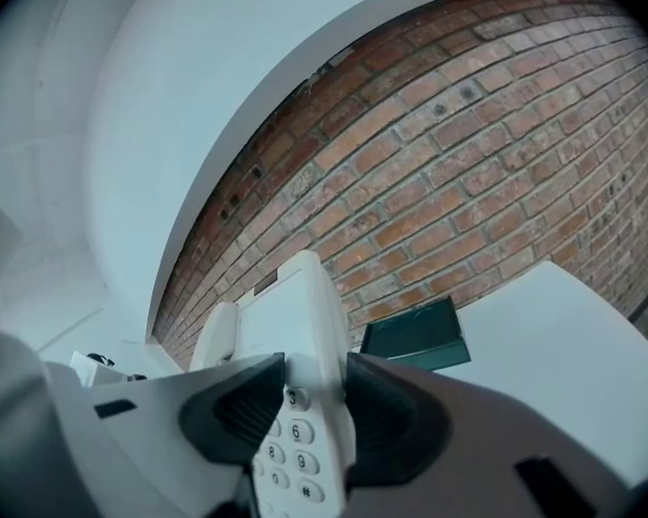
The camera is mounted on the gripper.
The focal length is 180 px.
Question: The dark box near [414, 334] — depth? A rough figure will do.
Answer: Around 37 cm

Question: The spot at [311, 165] — depth? A rough figure will do.
Answer: Around 42 cm

Question: The spot at [396, 307] — depth? A rough figure will do.
Answer: Around 48 cm

Question: The spot at [468, 352] — depth? A rough figure will do.
Answer: Around 27 cm

Question: The spot at [213, 267] — depth? A rough figure will do.
Answer: Around 67 cm

Question: The spot at [315, 122] — depth? A rough figure will do.
Answer: Around 38 cm

Question: Checking: how far is the spot at [280, 123] from the dark box near [414, 334]? A rough figure will do.
Answer: Around 62 cm

Question: I need to know: is the spot at [308, 327] nearer the camera than the spot at [280, 123] is? Return a boolean.
Answer: True

